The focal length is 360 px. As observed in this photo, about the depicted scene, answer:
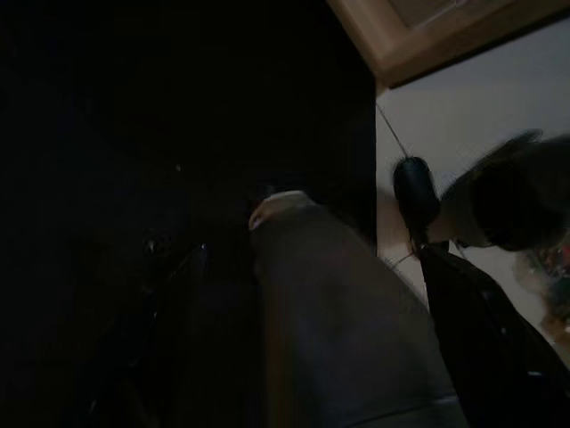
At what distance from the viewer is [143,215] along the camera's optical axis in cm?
59.0

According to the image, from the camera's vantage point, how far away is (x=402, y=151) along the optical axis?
643 mm

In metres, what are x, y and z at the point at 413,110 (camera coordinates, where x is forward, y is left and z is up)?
(0.630, -0.228, 0.188)

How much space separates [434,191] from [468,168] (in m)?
0.117

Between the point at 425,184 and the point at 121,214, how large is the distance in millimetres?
512

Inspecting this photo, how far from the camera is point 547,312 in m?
0.710

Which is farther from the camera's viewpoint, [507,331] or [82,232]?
[82,232]

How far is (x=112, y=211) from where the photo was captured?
58.5 cm

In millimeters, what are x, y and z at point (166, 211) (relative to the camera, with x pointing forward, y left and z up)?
(592, 200, 6)

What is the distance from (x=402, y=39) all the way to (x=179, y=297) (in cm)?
58.3

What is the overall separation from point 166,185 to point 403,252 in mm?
449

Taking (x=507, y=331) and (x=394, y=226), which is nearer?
(x=507, y=331)

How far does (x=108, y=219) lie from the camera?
0.587 meters

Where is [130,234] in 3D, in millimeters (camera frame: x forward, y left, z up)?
(594, 261, -32)

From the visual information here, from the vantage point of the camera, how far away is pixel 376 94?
0.617 meters

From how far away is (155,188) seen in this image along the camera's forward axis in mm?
582

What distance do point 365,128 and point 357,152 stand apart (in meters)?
0.043

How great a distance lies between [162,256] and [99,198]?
0.458 ft

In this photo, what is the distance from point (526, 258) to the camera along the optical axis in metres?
0.684

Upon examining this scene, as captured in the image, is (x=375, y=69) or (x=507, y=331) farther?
(x=375, y=69)

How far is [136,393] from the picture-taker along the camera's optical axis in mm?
64
